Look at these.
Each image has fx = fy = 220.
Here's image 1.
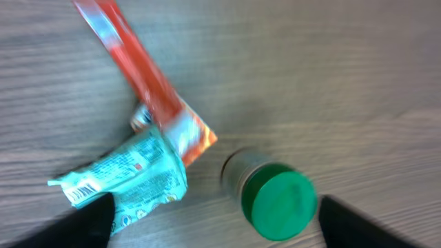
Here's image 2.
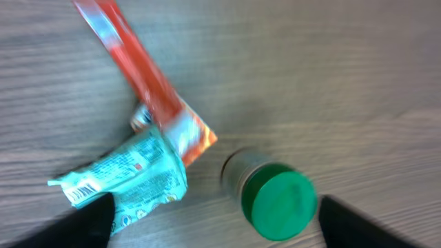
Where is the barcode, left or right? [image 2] left
